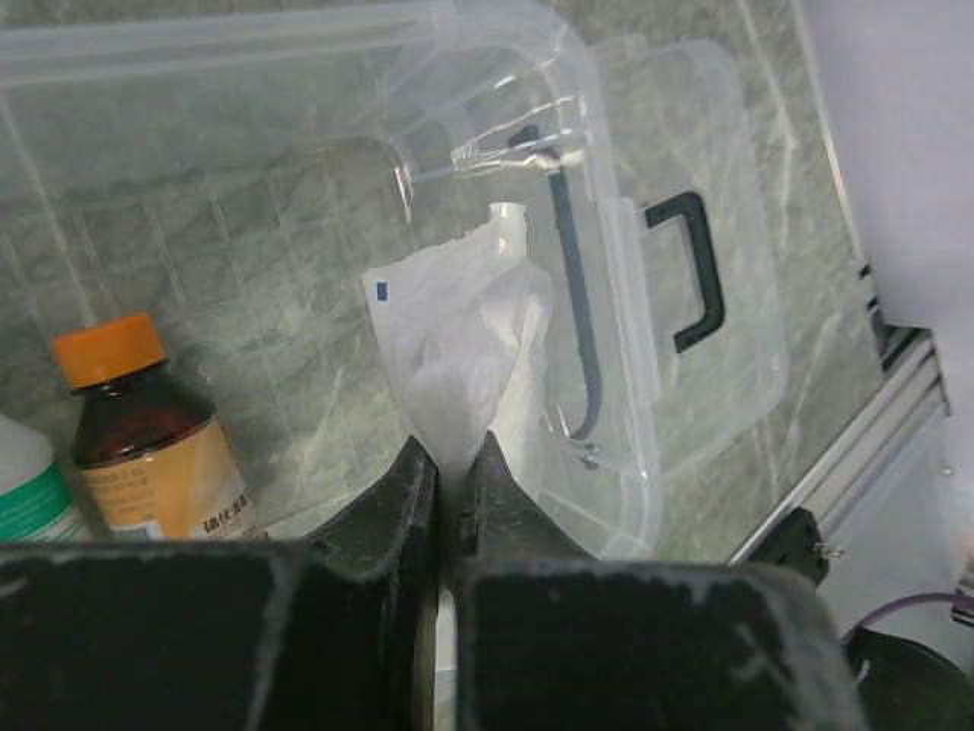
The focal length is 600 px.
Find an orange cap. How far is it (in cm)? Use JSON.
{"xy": [116, 349], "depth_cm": 18.2}
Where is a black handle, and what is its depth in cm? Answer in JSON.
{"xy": [688, 204], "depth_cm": 30.8}
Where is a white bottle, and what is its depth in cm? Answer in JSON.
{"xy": [38, 510], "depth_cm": 17.5}
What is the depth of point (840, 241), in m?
0.412
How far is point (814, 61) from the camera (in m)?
0.378
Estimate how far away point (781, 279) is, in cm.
38.5
